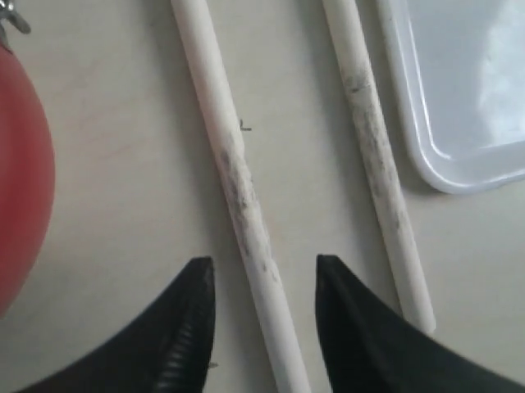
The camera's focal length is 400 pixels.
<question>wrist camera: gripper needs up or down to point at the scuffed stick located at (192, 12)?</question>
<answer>up</answer>
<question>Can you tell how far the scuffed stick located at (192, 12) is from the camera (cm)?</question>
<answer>17.0</answer>
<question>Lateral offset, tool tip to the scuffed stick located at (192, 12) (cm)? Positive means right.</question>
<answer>-3.0</answer>
